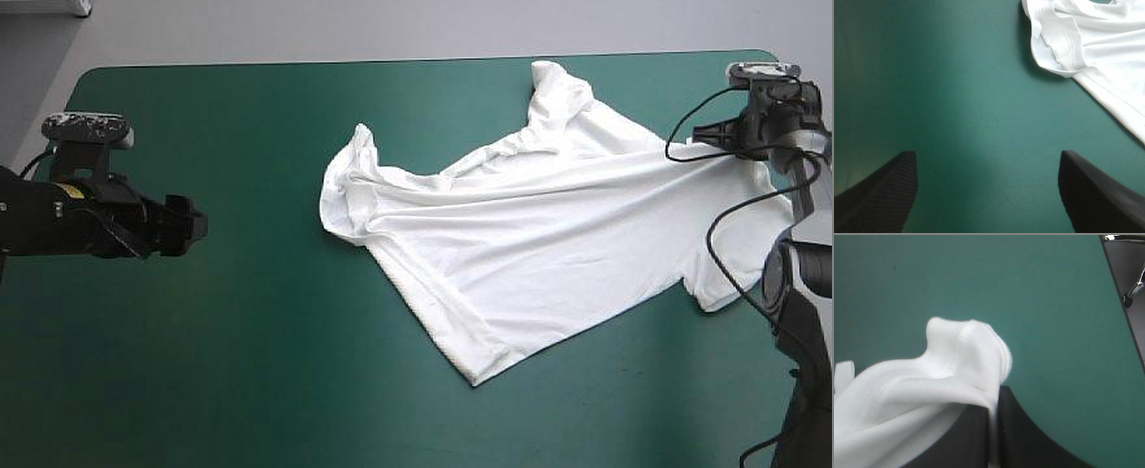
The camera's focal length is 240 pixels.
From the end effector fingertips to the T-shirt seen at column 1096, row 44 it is 14 in.
